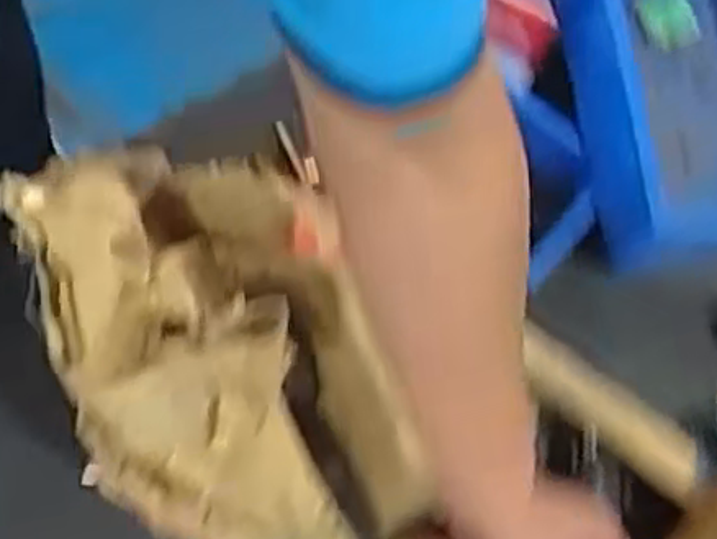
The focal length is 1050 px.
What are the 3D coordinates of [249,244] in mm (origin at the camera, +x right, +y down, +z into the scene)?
(-73, -16, 703)

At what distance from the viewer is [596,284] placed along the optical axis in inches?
30.10

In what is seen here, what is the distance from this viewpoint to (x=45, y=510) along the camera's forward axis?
77.6 cm

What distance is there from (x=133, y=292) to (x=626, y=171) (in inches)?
13.41

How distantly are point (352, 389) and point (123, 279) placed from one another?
19.0 centimetres

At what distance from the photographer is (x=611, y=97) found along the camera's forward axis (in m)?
0.743

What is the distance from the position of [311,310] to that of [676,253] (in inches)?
10.30

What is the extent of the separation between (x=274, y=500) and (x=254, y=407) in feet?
0.212

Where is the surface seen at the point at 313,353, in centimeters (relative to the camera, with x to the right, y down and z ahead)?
(-3.1, 5.7, 70.7)

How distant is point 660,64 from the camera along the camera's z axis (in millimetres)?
851

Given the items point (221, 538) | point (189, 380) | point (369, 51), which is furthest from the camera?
point (221, 538)

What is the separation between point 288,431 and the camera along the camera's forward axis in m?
0.666

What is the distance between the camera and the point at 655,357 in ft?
2.427

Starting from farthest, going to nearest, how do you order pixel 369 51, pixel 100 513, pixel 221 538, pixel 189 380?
1. pixel 100 513
2. pixel 221 538
3. pixel 189 380
4. pixel 369 51

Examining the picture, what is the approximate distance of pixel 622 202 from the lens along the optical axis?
0.716 metres

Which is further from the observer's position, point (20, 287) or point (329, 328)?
point (20, 287)

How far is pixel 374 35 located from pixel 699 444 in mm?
440

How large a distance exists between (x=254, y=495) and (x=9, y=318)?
0.287 metres

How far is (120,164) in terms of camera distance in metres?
0.655

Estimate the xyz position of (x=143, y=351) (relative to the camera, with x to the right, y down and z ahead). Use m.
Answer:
(-0.131, 0.050, 0.632)

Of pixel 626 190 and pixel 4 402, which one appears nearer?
pixel 626 190

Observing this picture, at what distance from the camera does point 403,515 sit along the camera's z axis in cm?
70.3

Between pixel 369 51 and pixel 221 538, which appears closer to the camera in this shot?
pixel 369 51
